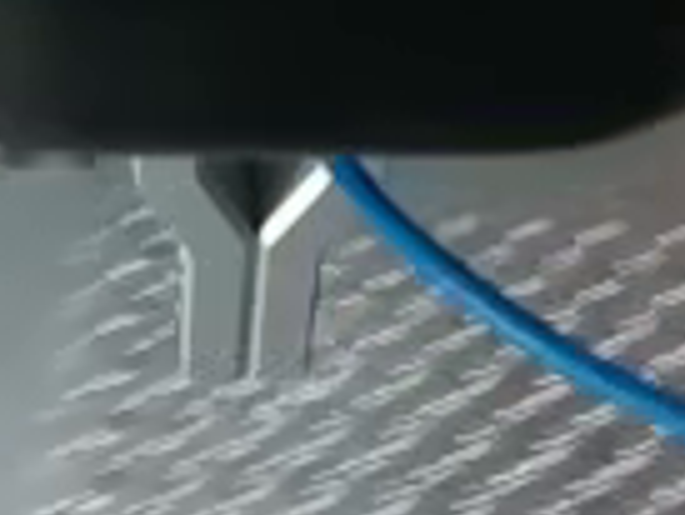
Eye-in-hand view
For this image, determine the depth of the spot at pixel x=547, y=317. approximately 441 mm
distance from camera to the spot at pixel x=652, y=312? approximately 438 mm
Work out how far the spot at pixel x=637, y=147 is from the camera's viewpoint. approximately 468 mm
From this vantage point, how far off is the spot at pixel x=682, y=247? approximately 447 mm
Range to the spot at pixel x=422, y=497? approximately 417 mm
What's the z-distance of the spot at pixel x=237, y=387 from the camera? approximately 442 mm
